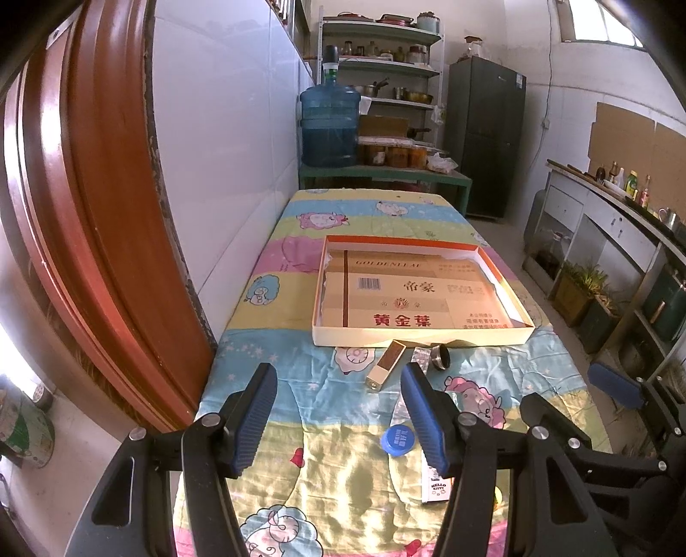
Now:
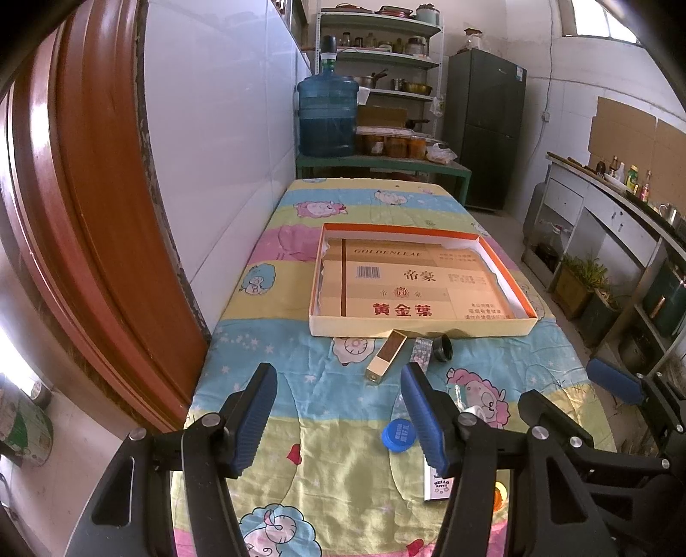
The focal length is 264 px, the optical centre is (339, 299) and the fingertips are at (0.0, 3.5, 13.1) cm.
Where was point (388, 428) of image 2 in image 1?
[388, 434]
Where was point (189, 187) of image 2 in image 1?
[196, 197]
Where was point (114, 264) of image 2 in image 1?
[127, 276]
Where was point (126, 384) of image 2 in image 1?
[134, 390]
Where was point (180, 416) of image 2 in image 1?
[186, 421]
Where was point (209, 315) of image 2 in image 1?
[215, 324]
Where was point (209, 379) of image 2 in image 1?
[215, 386]
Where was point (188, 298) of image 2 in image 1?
[196, 308]
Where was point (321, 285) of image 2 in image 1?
[323, 296]
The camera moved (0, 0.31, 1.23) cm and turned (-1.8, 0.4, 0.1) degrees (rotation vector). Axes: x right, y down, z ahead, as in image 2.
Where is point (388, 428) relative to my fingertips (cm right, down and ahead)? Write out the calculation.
Match in image 1: (388, 434)
Lens distortion: too large to triangulate
Depth ≈ 20.4 cm
Right of the camera ≈ 4.2 cm
Down from the camera ≈ 11.1 cm
From the fingertips = (right, down, depth) - fingertips = (4.2, 11.1, 20.4) - (0.0, 3.5, 13.1) = (4.2, 7.6, 7.3) cm
Is that point where the fingertips would close? no
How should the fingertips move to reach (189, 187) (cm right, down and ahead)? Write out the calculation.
Match in image 1: (196, 197)
Lens distortion: too large to triangulate
Depth ≈ 22.5 cm
Right of the camera ≈ -15.6 cm
Down from the camera ≈ -11.7 cm
From the fingertips = (right, down, depth) - fingertips = (-15.6, -11.7, 22.5) - (0.0, 3.5, 13.1) = (-15.6, -15.2, 9.4) cm
Is that point where the fingertips would close? no
